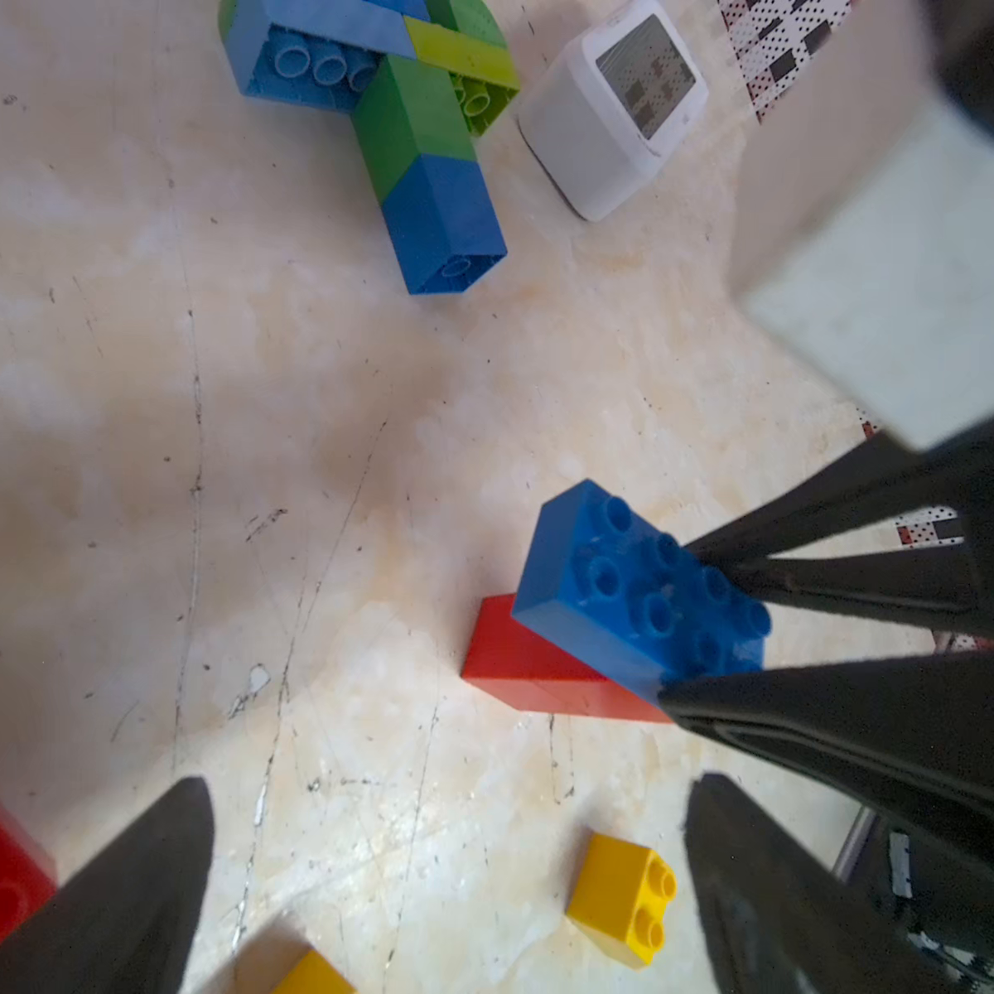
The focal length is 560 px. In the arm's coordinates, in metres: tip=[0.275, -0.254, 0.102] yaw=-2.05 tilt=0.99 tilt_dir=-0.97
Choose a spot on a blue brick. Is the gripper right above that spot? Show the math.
Blue brick: at (620, 598)
Spot straight below the gripper: (271, 769)
Error right in the picture ≈ 0.043 m
Error up in the picture ≈ 0.036 m
Picture right, in the arm's axes = (cos(yaw), sin(yaw)) = (cos(-2.05), sin(-2.05)) = (-0.461, -0.887)
Picture up, in the arm's axes = (-sin(yaw), cos(yaw)) = (0.887, -0.461)
Move = error right × picture right + error up × picture up = 0.043 × (-0.461, -0.887) + 0.036 × (0.887, -0.461) = (0.012, -0.055) m
New position = tip + move = (0.275, -0.254) + (0.012, -0.055) = (0.287, -0.309) m
Length of the move = √(0.012² + (-0.055)²) = 0.056 m
Lined up (within 0.02 m)? 0.056 ≥ 0.02, so no
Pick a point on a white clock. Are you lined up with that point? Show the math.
White clock: at (615, 105)
Spot straight below the gripper: (271, 769)
Error right in the picture ≈ 0.124 m
Error up in the picture ≈ 0.282 m
Picture right, in the arm's axes = (cos(yaw), sin(yaw)) = (cos(-2.05), sin(-2.05)) = (-0.461, -0.887)
Picture up, in the arm's axes = (-sin(yaw), cos(yaw)) = (0.887, -0.461)
Move = error right × picture right + error up × picture up = 0.124 × (-0.461, -0.887) + 0.282 × (0.887, -0.461) = (0.193, -0.240) m
New position = tip + move = (0.275, -0.254) + (0.193, -0.240) = (0.468, -0.494) m
Length of the move = √(0.193² + (-0.240)²) = 0.308 m
Lined up (within 0.02 m)? 0.308 ≥ 0.02, so no
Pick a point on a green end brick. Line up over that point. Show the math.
Green end brick: at (404, 118)
Spot straight below the gripper: (271, 769)
Error right in the picture ≈ 0.015 m
Error up in the picture ≈ 0.214 m
Picture right, in the arm's axes = (cos(yaw), sin(yaw)) = (cos(-2.05), sin(-2.05)) = (-0.461, -0.887)
Picture up, in the arm's axes = (-sin(yaw), cos(yaw)) = (0.887, -0.461)
Move = error right × picture right + error up × picture up = 0.015 × (-0.461, -0.887) + 0.214 × (0.887, -0.461) = (0.183, -0.112) m
New position = tip + move = (0.275, -0.254) + (0.183, -0.112) = (0.458, -0.366) m
Length of the move = √(0.183² + (-0.112)²) = 0.215 m
Lined up already (within 0.02 m)? 0.215 ≥ 0.02, so no
